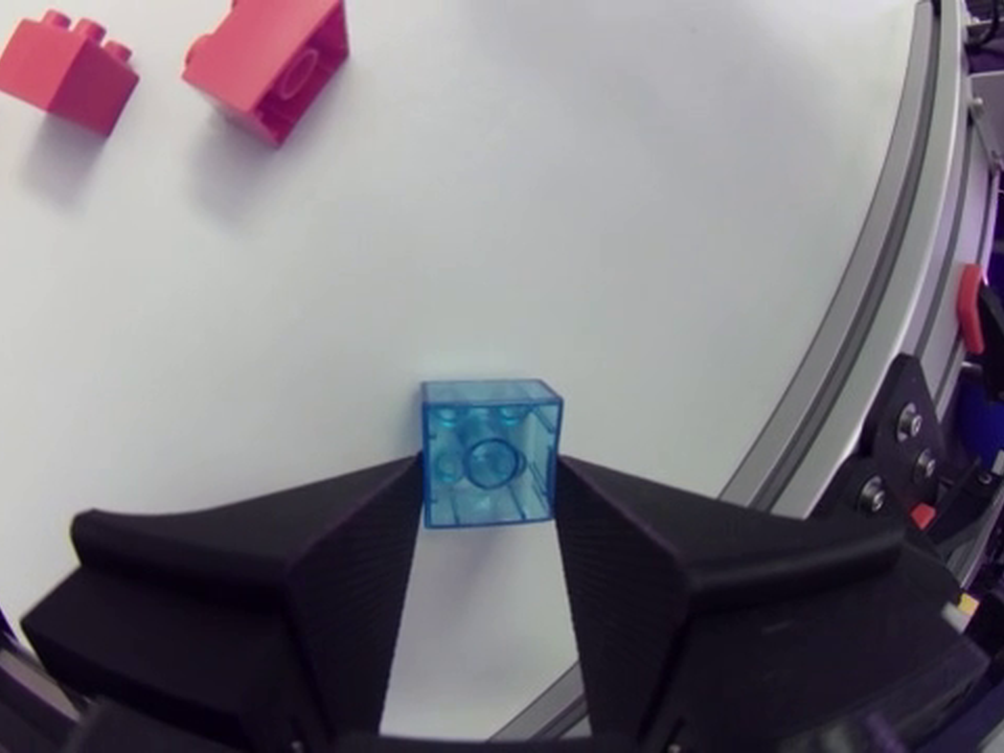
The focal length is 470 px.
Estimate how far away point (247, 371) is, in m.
0.111
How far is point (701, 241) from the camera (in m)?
0.134
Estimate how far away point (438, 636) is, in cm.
13.9
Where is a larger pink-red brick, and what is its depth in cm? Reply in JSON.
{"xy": [266, 59], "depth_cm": 7.2}
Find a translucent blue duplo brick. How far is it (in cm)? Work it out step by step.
Position in the image: (490, 452)
Edge pixels: (421, 453), (557, 453)
Apparent size = 557 - 421 = 136 px
Real size: about 3.1 cm
Distance from the camera = focal length * real size / apparent size = 470 * 3.1 / 136 = 10.7 cm
